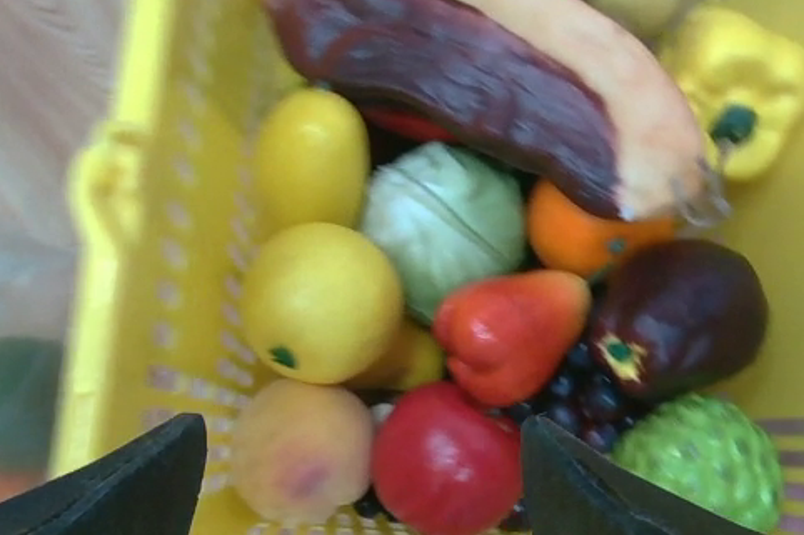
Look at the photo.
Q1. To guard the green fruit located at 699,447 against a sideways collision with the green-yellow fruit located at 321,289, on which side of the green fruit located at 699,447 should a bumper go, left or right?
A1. left

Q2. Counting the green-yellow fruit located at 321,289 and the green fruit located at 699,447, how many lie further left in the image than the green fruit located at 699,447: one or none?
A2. one

